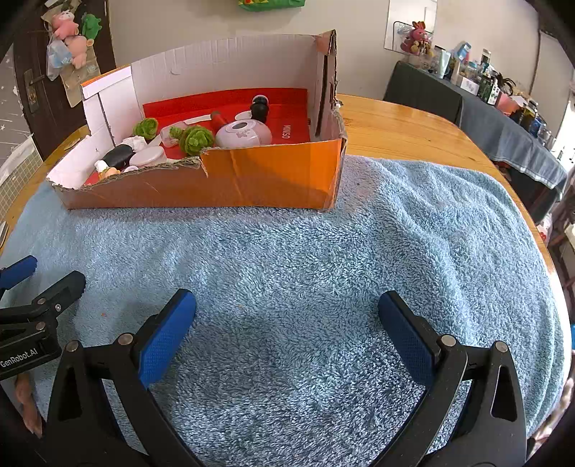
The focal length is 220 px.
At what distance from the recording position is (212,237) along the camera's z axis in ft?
0.436

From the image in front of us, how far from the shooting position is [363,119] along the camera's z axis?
10.57 inches

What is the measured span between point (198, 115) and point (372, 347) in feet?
1.038

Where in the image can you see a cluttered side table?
(502, 118)

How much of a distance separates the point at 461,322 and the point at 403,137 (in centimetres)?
23.6

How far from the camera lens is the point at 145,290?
109 mm

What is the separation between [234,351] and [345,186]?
0.435ft

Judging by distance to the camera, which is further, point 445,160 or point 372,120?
point 372,120

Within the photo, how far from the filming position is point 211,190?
128mm

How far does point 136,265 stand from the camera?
4.67 inches

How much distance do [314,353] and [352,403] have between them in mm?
32

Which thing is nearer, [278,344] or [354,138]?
[278,344]

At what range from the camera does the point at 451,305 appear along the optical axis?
3.79 inches

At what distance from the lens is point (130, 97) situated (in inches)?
8.86

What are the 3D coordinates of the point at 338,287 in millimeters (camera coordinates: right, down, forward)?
(28, 31, 113)

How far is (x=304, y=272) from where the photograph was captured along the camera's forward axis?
0.389 ft

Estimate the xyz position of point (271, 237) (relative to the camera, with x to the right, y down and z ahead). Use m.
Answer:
(-0.009, 0.005, 0.133)

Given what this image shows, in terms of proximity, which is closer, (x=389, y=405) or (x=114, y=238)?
(x=389, y=405)
